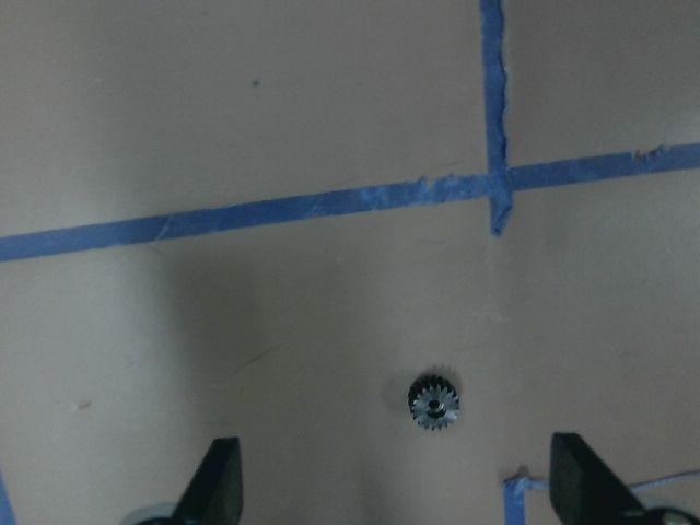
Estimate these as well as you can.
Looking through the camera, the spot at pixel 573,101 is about 20.1 cm away.
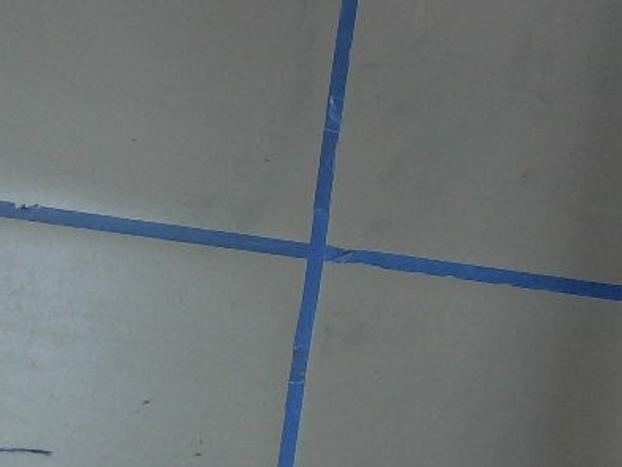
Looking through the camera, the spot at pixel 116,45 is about 45.5 cm away.
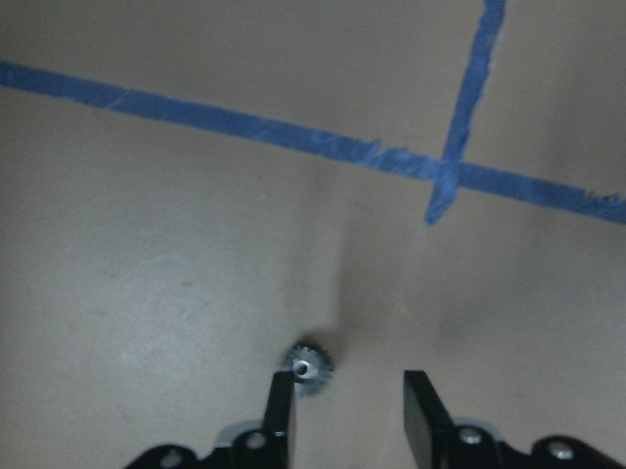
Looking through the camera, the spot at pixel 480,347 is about 19.1 cm away.
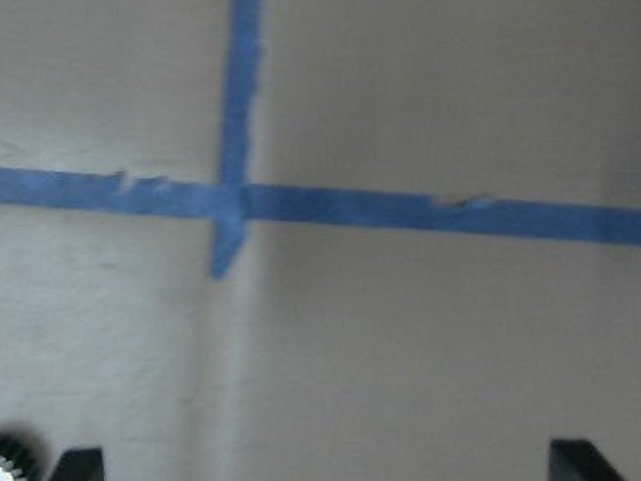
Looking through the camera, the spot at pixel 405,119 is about 21.3 cm away.
